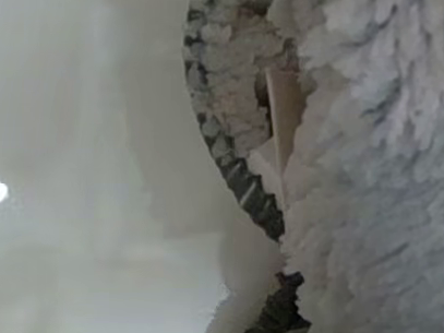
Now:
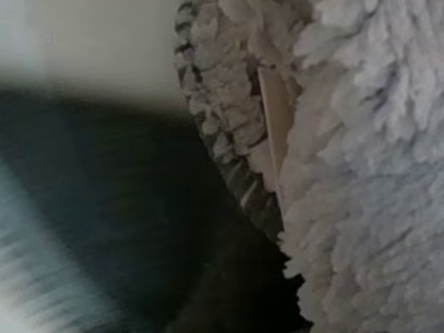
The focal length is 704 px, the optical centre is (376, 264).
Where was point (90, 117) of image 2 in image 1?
moved
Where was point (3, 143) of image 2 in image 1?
moved
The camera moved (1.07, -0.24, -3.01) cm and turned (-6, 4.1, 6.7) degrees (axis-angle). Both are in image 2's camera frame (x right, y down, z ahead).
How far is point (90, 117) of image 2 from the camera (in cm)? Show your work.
Same point in image 1: it moved, so can't triangulate
Depth ≈ 11.7 cm
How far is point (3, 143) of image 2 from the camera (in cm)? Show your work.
Same point in image 1: it moved, so can't triangulate
Depth ≈ 11.5 cm
